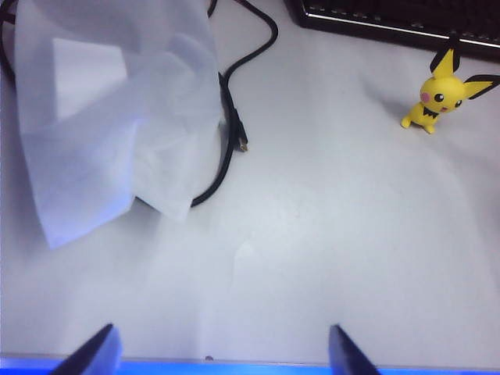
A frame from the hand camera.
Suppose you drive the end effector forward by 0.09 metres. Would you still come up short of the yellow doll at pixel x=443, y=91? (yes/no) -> Yes
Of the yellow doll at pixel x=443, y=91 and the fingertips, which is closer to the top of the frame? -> The yellow doll at pixel x=443, y=91
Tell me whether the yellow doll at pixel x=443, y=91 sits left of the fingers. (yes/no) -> No
